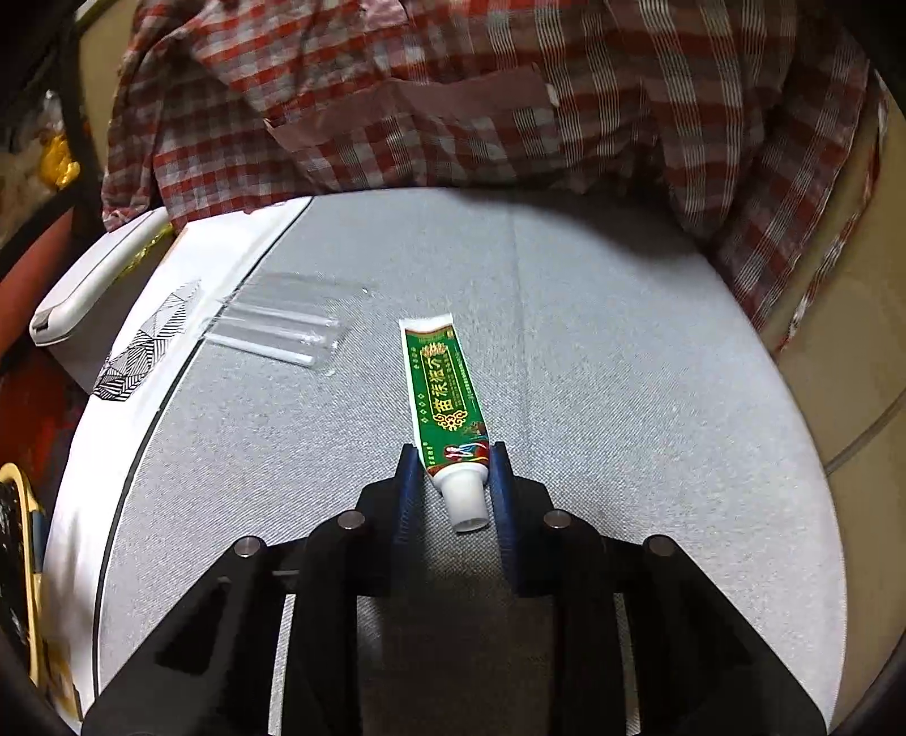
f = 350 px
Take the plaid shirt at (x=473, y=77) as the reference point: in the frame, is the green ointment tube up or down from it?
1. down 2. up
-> 1
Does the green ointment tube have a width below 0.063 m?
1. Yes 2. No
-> 1
